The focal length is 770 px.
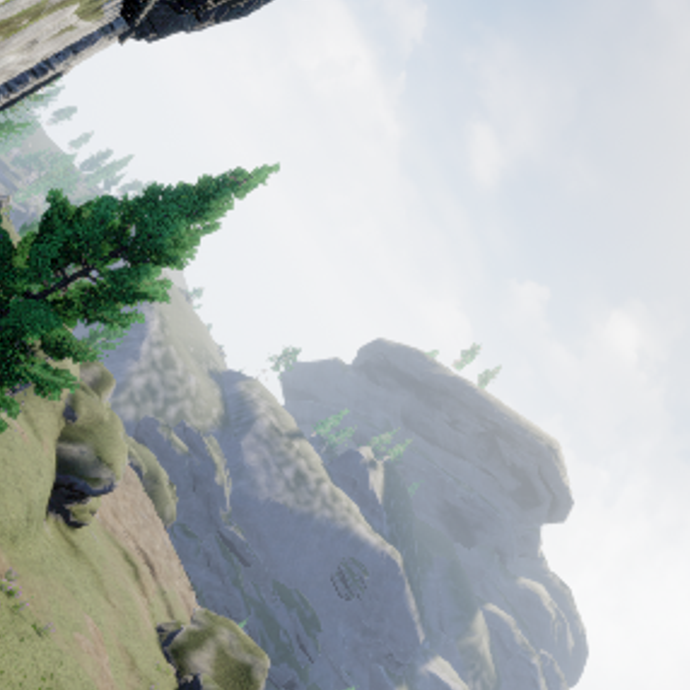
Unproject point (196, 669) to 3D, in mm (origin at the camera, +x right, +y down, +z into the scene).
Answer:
(-8974, 20997, 51404)

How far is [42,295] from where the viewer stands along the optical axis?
61.3 ft

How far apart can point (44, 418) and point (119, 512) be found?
22.5 m

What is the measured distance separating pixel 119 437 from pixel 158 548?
872 inches

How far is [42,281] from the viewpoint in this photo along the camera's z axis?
18.1 m

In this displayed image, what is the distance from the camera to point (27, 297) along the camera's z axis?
18751 millimetres

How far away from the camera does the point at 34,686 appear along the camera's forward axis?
30.9 m

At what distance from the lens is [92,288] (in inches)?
784

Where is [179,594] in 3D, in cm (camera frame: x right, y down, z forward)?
(-1442, 2326, 7430)

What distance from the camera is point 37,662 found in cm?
3263

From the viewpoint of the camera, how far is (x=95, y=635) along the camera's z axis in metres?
41.9

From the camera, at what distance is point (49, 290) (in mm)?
18691

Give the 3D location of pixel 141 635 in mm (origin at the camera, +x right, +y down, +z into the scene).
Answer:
(-11950, 18014, 49800)

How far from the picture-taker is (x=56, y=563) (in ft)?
145
